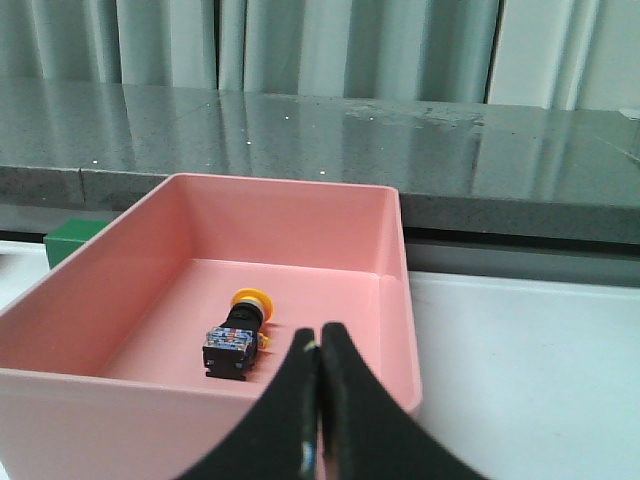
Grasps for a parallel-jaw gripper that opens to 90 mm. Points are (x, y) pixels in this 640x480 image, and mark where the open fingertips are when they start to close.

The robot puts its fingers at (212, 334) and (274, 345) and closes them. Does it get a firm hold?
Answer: Yes

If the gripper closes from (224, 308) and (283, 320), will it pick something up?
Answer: Yes

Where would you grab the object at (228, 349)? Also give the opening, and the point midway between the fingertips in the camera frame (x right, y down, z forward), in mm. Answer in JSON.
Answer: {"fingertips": [[203, 330], [285, 349]], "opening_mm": 73, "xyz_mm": [-61, 93, 411]}

